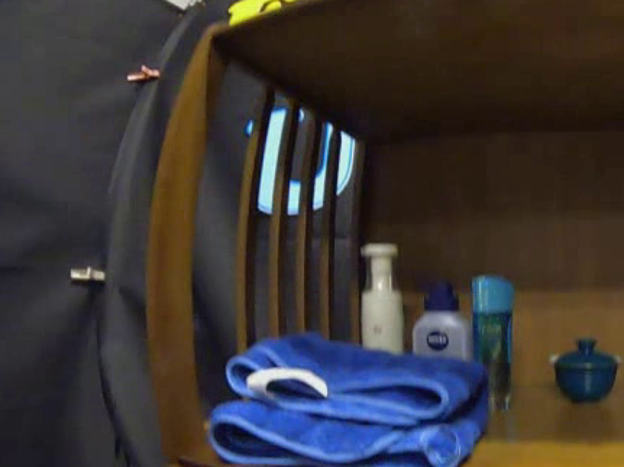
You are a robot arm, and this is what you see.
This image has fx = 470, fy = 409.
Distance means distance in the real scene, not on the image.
Q: What is the direct line distance between the point at 348,411 and the point at 332,391?
A: 1.2 in
Q: What is the direct line distance between the point at 455,463 and the point at 527,153?
A: 18.1 in
Q: What is the direct line distance between the point at 235,126 and the point at 381,424?
A: 43.7 in
